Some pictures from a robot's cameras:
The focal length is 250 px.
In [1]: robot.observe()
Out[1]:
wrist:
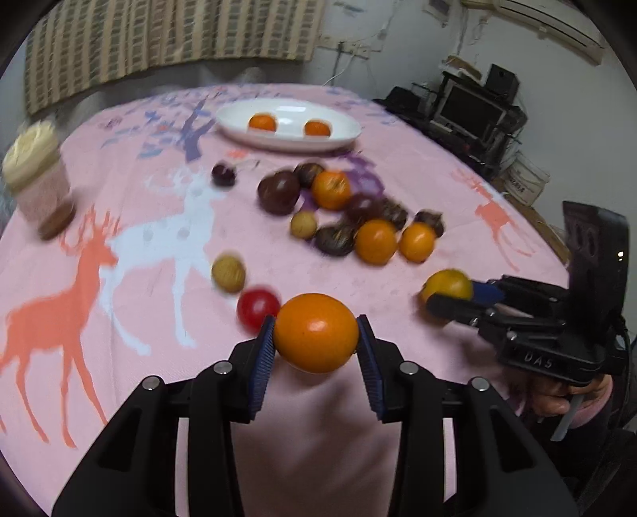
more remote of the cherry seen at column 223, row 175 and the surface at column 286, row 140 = surface at column 286, row 140
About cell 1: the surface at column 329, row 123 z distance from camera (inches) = 17
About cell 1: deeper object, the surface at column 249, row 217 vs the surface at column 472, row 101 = surface at column 472, row 101
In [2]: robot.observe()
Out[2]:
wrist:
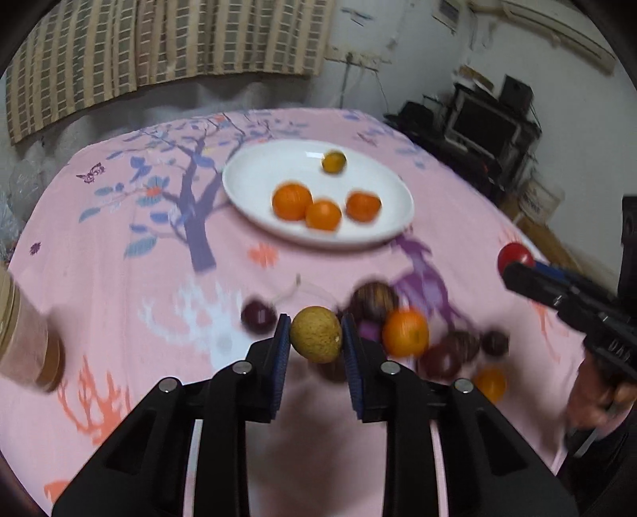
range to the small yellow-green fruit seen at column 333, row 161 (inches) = 14
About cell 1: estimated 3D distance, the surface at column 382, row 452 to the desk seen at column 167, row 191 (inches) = 12
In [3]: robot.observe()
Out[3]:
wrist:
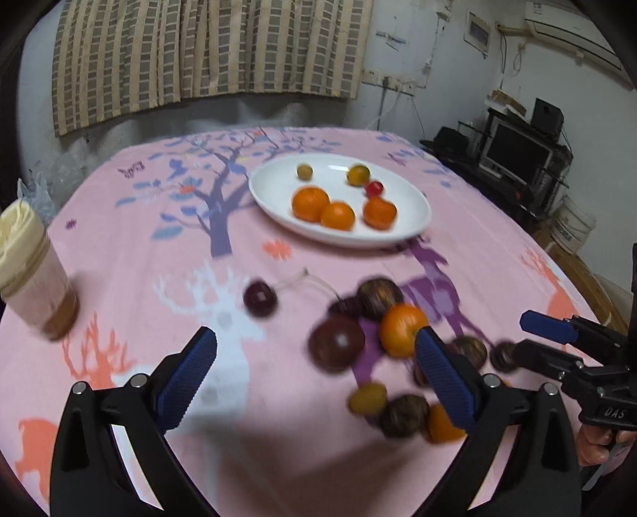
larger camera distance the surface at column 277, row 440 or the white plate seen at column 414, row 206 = white plate seen at column 414, row 206
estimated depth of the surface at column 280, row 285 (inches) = 9
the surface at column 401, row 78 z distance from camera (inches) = 37
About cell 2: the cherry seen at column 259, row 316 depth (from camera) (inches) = 7
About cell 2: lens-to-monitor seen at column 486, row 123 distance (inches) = 40
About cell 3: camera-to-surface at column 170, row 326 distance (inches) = 7
